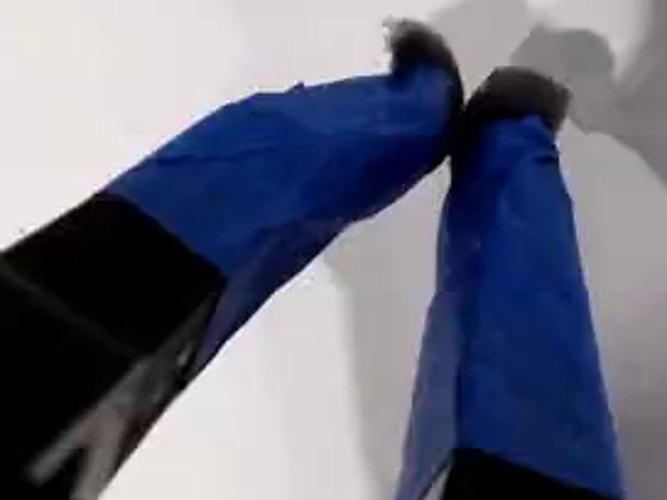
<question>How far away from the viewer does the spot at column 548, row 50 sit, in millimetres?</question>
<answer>It's 171 millimetres away.</answer>
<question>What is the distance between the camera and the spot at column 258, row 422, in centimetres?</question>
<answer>Looks like 21.7 centimetres.</answer>
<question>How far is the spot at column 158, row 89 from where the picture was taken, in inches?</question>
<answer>I'd estimate 8.2 inches.</answer>
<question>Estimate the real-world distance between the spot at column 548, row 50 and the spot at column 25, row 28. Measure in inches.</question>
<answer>I'd say 3.9 inches.</answer>
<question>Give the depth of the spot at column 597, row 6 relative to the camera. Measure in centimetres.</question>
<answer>16.6 centimetres, roughly.</answer>
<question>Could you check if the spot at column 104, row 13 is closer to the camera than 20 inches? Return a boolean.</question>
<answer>true</answer>
